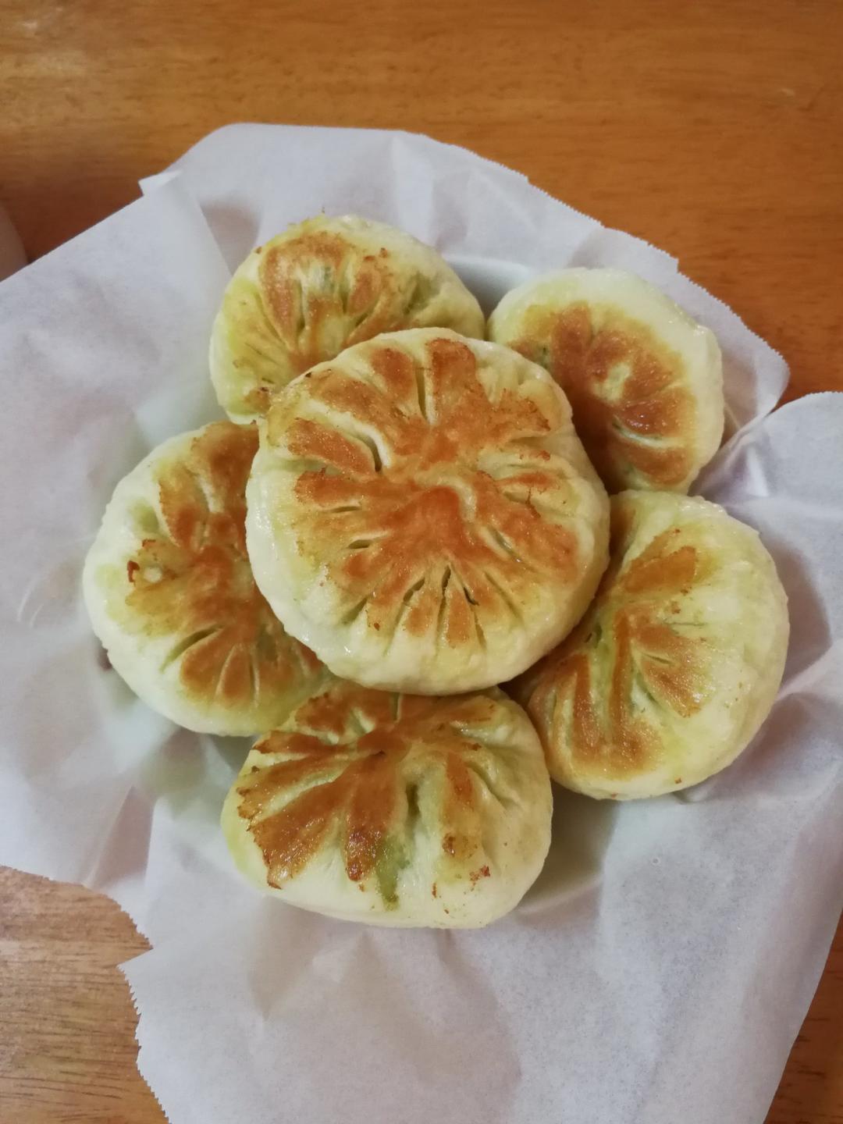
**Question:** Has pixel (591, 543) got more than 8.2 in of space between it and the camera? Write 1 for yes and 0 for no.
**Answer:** 1

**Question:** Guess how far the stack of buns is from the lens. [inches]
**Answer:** Looks like 11.7 in.

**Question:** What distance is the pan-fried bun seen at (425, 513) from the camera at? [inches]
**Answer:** It's 11.7 in away.

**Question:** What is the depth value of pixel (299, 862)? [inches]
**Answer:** Looks like 11.1 in.

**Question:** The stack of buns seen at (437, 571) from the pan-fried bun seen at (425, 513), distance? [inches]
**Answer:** That's roughly 0.5 in.

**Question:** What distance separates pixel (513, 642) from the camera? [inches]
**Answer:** I'd say 11.6 in.

